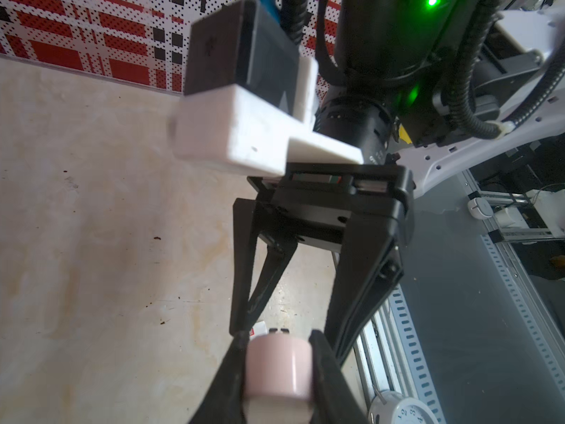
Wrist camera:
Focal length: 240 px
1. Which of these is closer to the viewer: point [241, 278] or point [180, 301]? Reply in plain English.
Point [241, 278] is closer to the camera.
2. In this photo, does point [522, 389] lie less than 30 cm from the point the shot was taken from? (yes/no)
No.
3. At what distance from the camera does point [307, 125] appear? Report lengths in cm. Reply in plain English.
Estimated at 9 cm.
